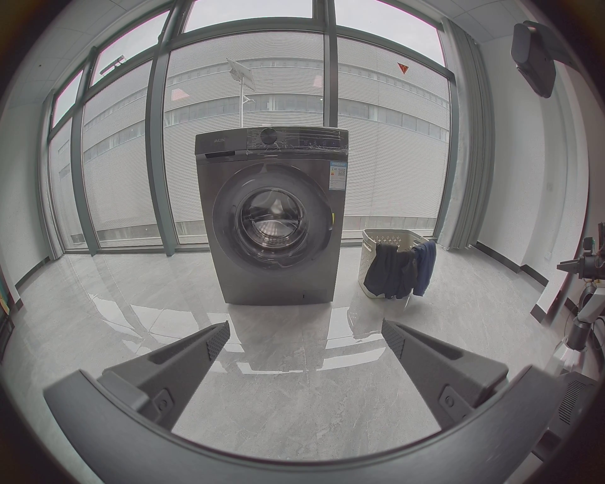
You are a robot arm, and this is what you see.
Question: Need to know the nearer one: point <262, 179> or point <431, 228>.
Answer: point <262, 179>

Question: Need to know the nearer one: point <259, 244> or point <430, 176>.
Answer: point <259, 244>

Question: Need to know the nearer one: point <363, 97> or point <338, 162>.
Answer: point <338, 162>

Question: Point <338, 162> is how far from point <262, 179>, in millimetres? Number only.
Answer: 292

